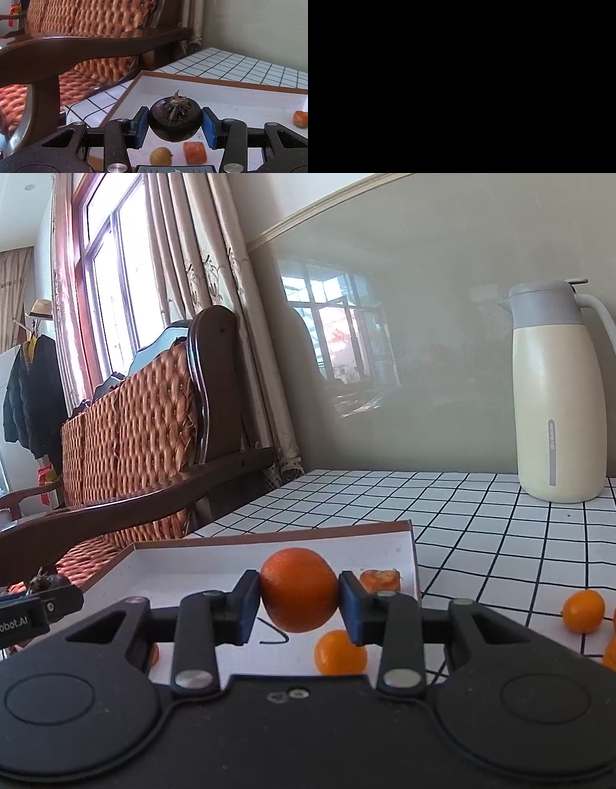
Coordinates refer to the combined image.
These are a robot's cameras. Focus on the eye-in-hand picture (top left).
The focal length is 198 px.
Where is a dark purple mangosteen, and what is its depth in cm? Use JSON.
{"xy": [175, 123], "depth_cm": 12.7}
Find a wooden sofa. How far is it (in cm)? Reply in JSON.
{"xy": [83, 29], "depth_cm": 81.4}
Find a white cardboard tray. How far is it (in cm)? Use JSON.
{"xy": [228, 90], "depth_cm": 33.9}
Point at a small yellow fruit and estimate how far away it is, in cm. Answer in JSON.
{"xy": [160, 156], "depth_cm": 19.8}
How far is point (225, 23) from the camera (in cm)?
71.2
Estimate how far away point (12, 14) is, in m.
1.51
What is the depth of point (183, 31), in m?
0.66
